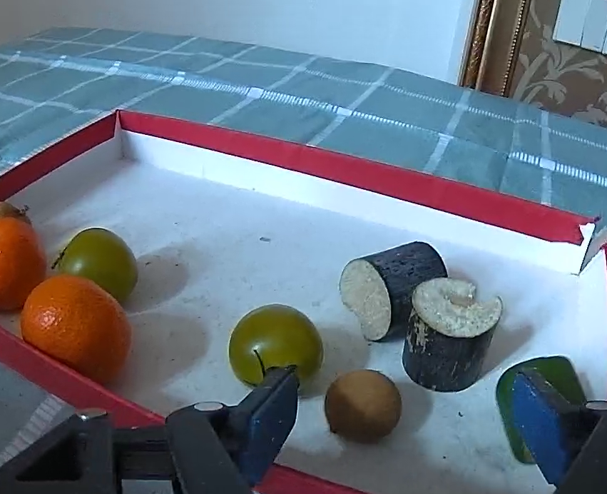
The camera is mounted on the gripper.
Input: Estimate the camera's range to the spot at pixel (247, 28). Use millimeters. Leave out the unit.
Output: 860
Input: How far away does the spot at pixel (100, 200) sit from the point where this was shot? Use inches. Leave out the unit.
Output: 12.1
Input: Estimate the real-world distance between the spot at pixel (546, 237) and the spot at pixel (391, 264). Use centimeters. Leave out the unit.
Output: 10.9
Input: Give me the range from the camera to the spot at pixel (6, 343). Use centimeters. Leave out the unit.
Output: 17.5
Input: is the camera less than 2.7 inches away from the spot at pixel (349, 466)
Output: No
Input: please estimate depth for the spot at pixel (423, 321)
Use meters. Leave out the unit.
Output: 0.189
